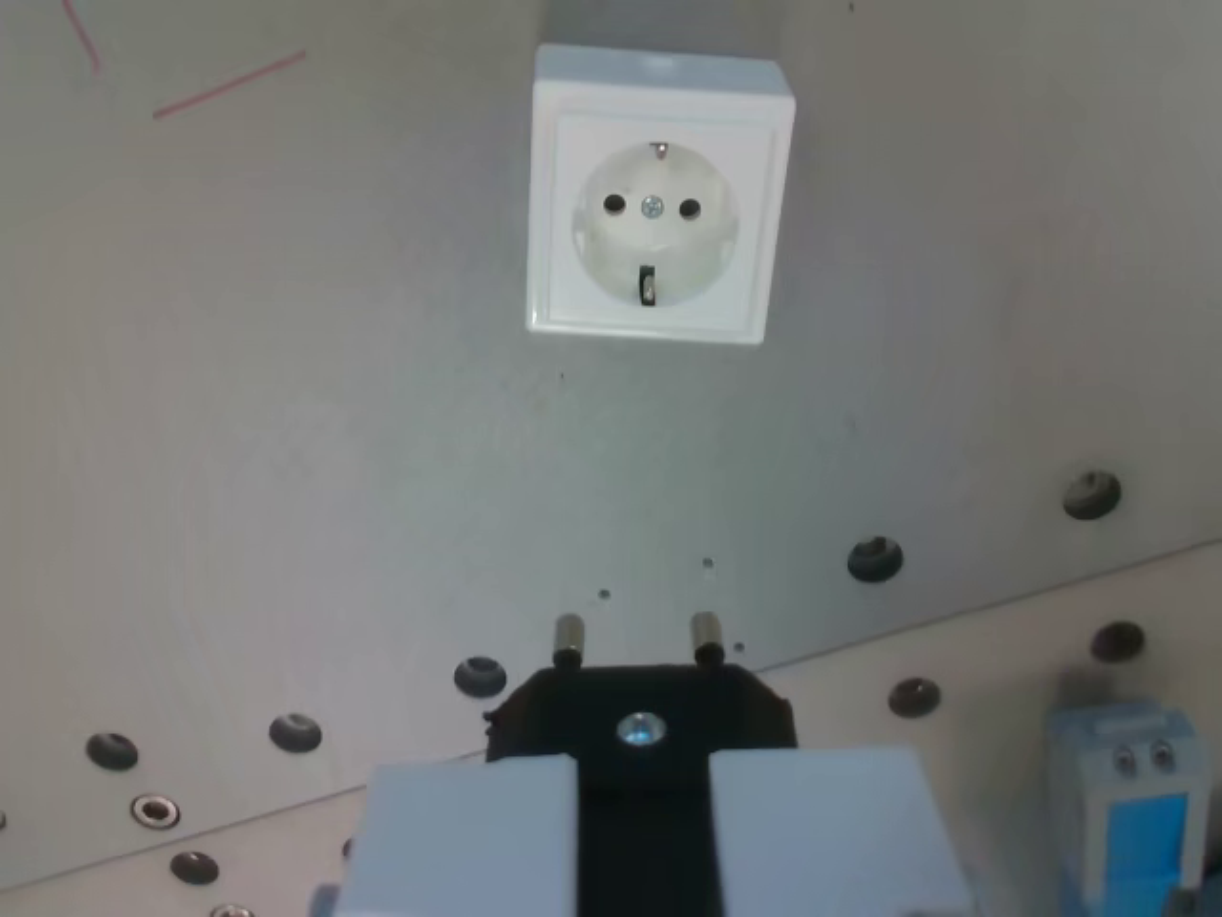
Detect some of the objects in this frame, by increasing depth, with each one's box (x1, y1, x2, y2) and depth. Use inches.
- white power socket: [527, 46, 794, 344], 11.4 in
- blue and grey device: [1046, 701, 1211, 917], 14.9 in

